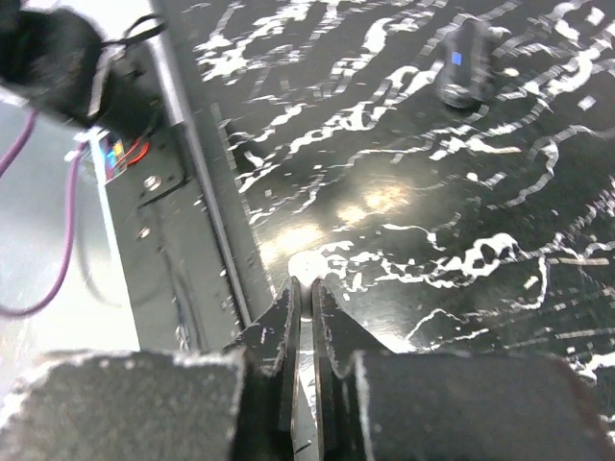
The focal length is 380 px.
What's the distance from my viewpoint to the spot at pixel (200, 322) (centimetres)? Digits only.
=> 36.8
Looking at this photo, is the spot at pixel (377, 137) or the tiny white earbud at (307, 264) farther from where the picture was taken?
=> spot at pixel (377, 137)
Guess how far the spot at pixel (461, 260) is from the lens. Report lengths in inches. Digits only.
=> 11.6
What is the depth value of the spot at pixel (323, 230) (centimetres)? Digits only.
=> 33.8
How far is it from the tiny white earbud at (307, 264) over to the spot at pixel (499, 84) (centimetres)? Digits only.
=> 25.6
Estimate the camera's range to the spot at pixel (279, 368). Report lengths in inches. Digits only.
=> 3.0
